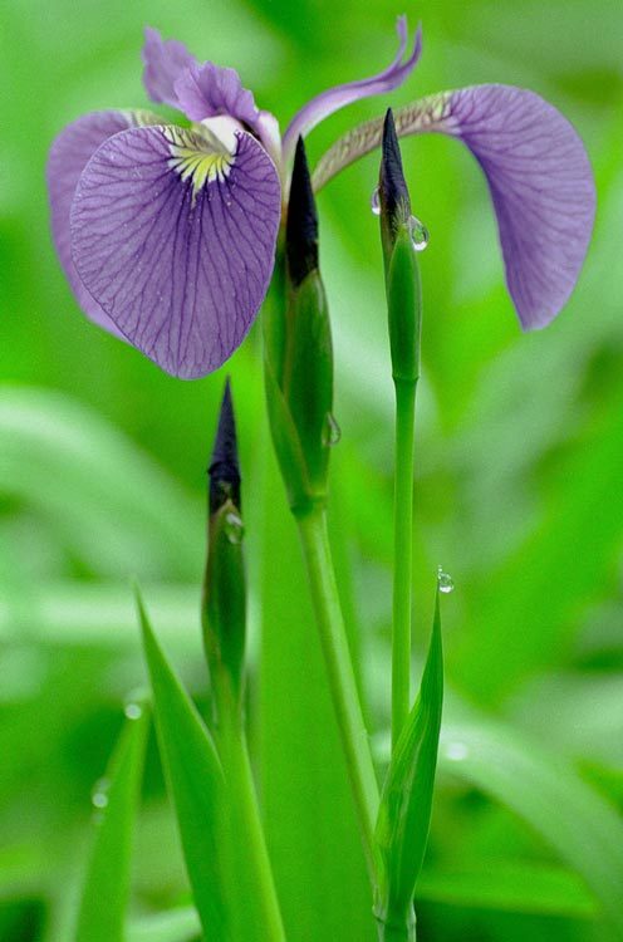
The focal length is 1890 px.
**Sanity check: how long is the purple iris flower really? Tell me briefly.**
Tip to tip, the purple iris flower measures about 0.084 m.

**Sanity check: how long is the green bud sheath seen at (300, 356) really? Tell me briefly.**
Tip to tip, the green bud sheath seen at (300, 356) measures about 0.059 m.

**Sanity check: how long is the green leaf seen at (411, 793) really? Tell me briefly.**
Tip to tip, the green leaf seen at (411, 793) measures about 0.051 m.

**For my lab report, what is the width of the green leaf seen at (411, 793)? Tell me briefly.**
To fit around the green leaf seen at (411, 793), the fingers should spread 0.007 m.

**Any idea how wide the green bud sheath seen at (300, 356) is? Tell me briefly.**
The width of the green bud sheath seen at (300, 356) is 0.010 m.

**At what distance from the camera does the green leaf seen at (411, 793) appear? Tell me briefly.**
The green leaf seen at (411, 793) has a depth from the camera of 0.288 m.

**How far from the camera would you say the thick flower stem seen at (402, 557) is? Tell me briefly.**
The z-distance from the camera to the thick flower stem seen at (402, 557) is 0.294 m.

